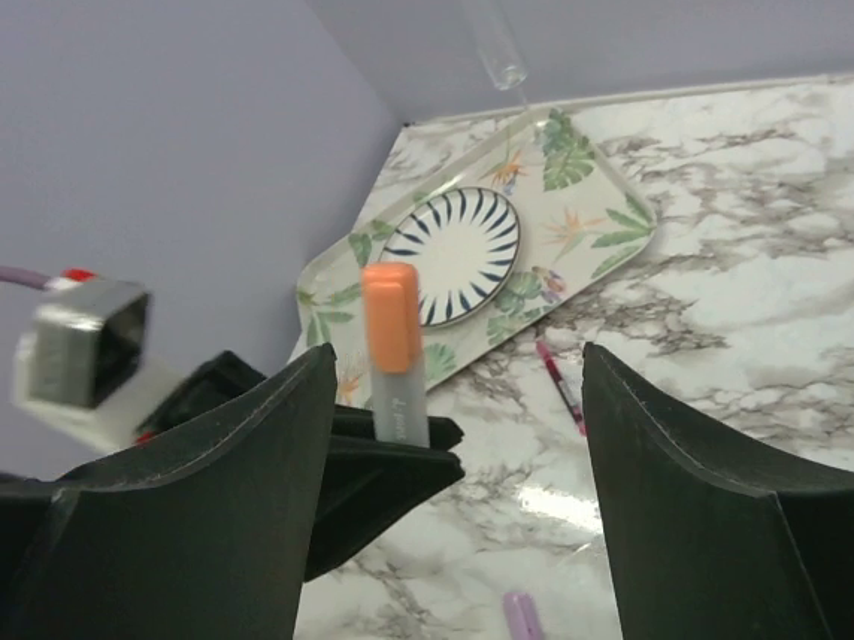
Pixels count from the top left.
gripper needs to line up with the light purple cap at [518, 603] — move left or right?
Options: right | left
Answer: right
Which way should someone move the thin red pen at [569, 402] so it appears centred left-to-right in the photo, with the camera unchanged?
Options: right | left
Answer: left
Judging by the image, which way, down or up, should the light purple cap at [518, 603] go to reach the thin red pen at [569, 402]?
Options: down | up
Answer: up
